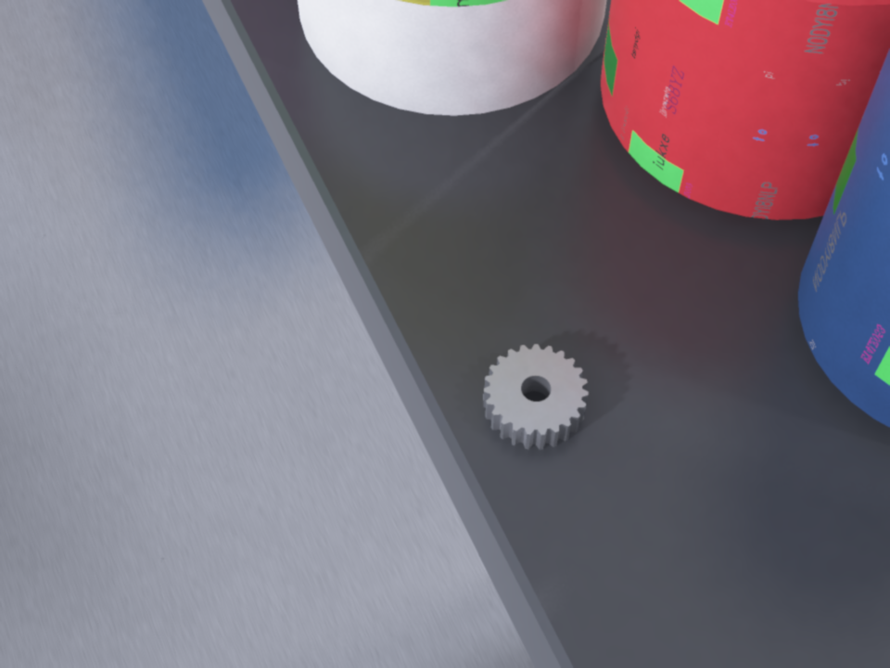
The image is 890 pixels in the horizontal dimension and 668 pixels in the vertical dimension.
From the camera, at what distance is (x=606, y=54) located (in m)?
0.347

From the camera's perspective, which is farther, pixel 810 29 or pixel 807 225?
pixel 807 225

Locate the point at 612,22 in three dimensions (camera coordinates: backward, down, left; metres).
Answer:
(-0.335, -0.078, -0.042)

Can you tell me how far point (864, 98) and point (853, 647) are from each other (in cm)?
12.0

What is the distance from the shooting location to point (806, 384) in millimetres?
318

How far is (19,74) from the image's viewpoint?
1271 millimetres

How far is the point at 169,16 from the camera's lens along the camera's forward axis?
131.0cm

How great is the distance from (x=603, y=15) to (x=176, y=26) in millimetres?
996

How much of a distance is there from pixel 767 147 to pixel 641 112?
0.113 ft

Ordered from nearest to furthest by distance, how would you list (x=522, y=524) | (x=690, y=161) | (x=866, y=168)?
(x=866, y=168), (x=522, y=524), (x=690, y=161)

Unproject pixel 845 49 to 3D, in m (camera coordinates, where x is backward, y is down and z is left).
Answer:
(-0.285, -0.060, -0.085)

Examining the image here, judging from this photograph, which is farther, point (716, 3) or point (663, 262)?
point (663, 262)

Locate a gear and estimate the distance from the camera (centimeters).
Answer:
(530, 414), 30.6 centimeters

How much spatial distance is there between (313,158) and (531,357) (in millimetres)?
86

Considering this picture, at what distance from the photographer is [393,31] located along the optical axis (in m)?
0.339

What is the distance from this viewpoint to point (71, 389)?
1.090 metres

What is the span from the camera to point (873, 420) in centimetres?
31.3

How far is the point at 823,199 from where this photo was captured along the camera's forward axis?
1.086 feet
